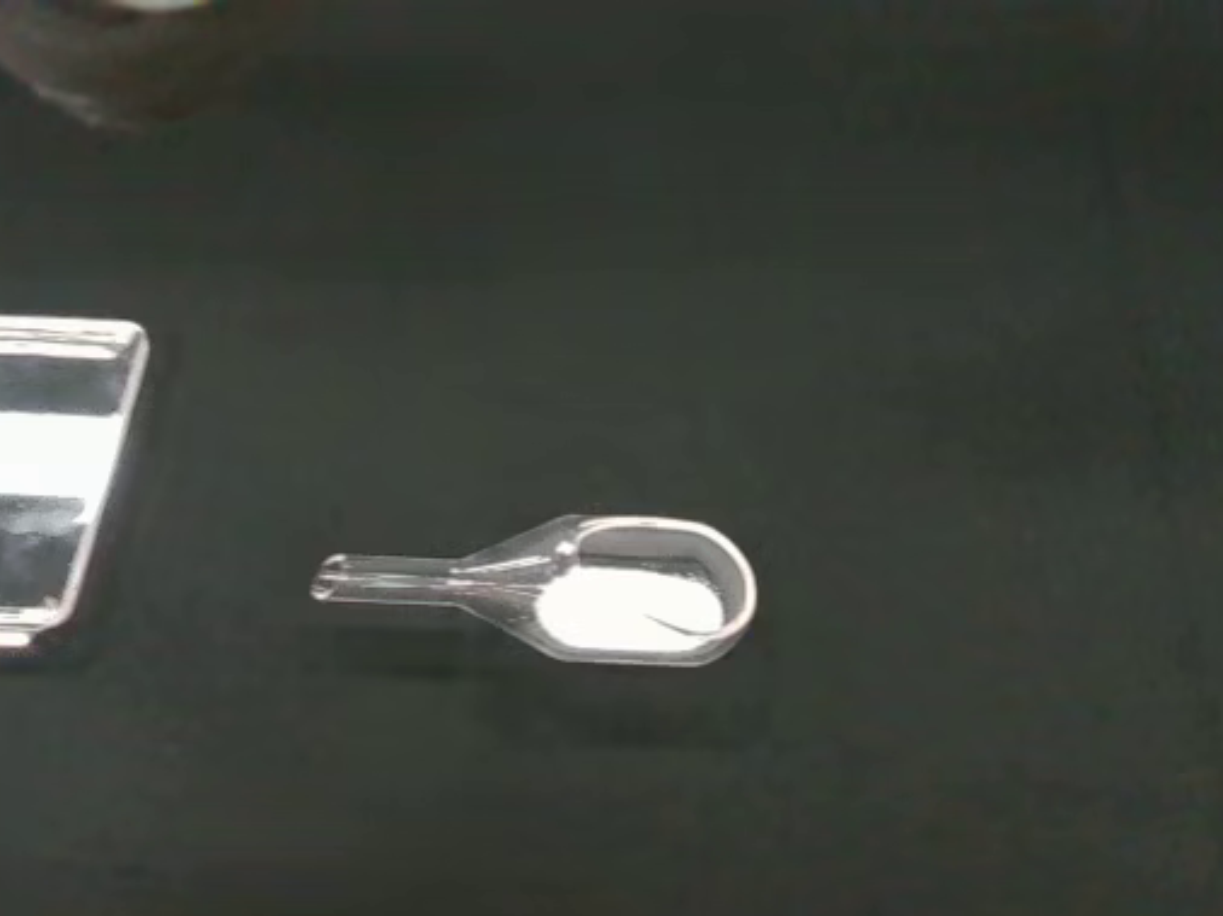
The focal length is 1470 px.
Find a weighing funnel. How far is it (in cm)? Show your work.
Pixel: (610, 590)
Edge pixels: (315, 578), (755, 595)
Apparent size = √((755 − 315)² + (595 − 578)²) = 440 px
Physical size ≈ 10.8 cm
Distance = focal length × physical size / apparent size = 1470 × 10.8 / 440 = 36.1 cm
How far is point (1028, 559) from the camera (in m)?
0.38
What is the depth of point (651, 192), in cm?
44.8
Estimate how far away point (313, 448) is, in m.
0.39
